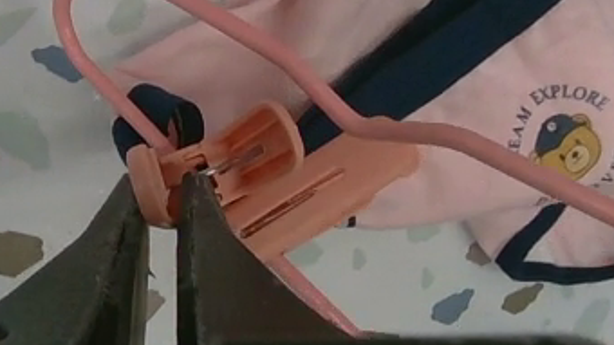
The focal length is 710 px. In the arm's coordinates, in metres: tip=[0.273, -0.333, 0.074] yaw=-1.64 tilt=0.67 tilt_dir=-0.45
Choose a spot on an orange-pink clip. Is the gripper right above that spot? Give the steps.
Orange-pink clip: at (279, 165)
Going straight down, the gripper lands at: (169, 186)
Offset right in the picture: about 0.026 m
Offset up in the picture: about 0.001 m
Picture right, in the arm's axes = (cos(yaw), sin(yaw)) = (cos(-1.64), sin(-1.64)) = (-0.069, -0.998)
Picture up, in the arm's axes = (-sin(yaw), cos(yaw)) = (0.998, -0.069)
Move = offset right * picture right + offset up * picture up = 0.026 * (-0.069, -0.998) + 0.001 * (0.998, -0.069) = (-0.001, -0.026) m
Target = tip + move = (0.273, -0.333) + (-0.001, -0.026) = (0.272, -0.359) m
Distance to move = sqrt((-0.001)^2 + (-0.026)^2) = 0.026 m
Lined up (within 0.02 m)? 0.026 >= 0.02, so no
